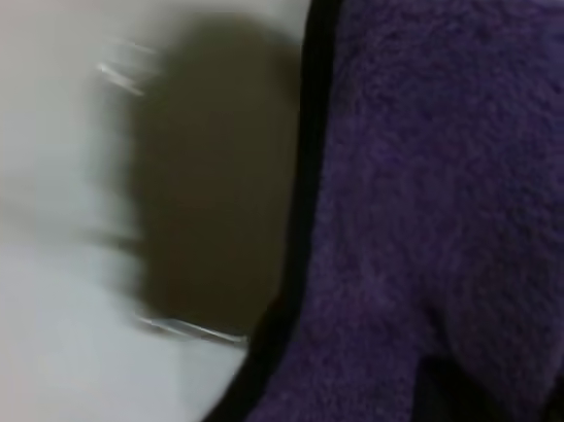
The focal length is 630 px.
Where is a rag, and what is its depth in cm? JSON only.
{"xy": [421, 236], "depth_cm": 12.7}
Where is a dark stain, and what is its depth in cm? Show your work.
Pixel: (209, 175)
Endpoints: (201, 326), (218, 15)
Span in the image = √((218 − 201)² + (326 − 15)²) = 311 px
True span ≈ 7.5 cm
Depth = focal length × true span ÷ span in the image = 630 × 7.5 ÷ 311 = 15.2 cm
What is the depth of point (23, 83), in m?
0.15
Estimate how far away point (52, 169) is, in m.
0.16
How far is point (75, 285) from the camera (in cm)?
16.1
